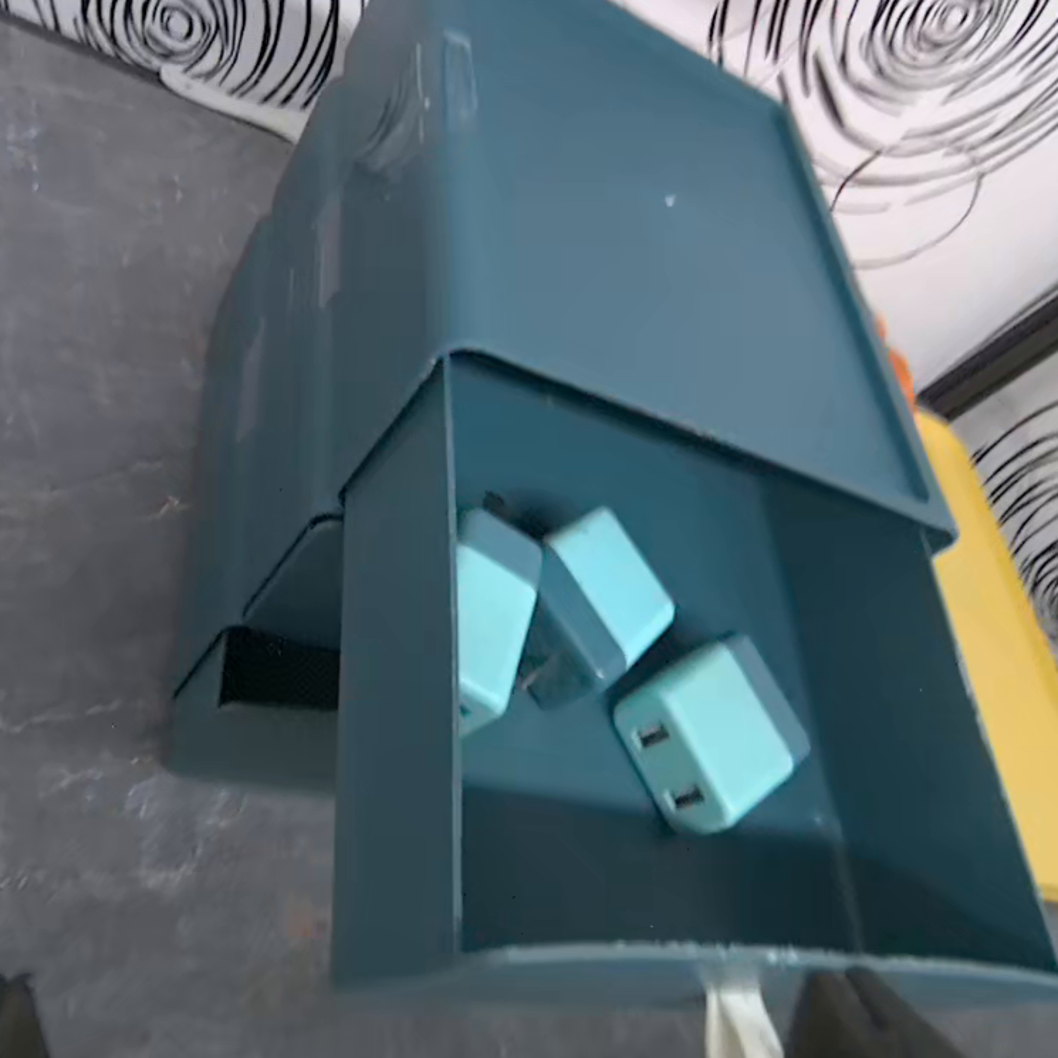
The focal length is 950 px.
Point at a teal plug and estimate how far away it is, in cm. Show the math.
Pixel: (713, 730)
Edge pixels: (643, 780), (782, 695)
Apparent size = √((782 - 643)² + (780 - 695)²) = 163 px
True size ≈ 5.0 cm
Depth = focal length × true size / apparent size = 950 × 5.0 / 163 = 29.1 cm
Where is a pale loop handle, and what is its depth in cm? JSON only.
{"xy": [742, 1033], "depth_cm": 21.6}
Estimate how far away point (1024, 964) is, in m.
0.25
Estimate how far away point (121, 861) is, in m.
0.34
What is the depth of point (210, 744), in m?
0.34
